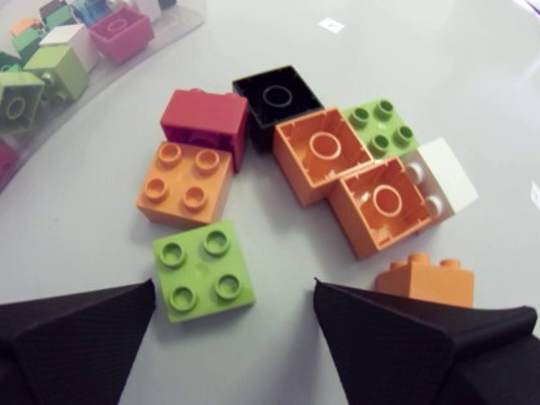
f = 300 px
How wide is the lime brick at (204, 271), so I know how far to open the claw?
=> ~1.2 in.
Give me the range from the camera to the orange brick at (427, 281).
=> ~3.3 in.
Distance from the lime brick at (204, 271) to the orange brick at (427, 281)?
=> ~3.1 in.
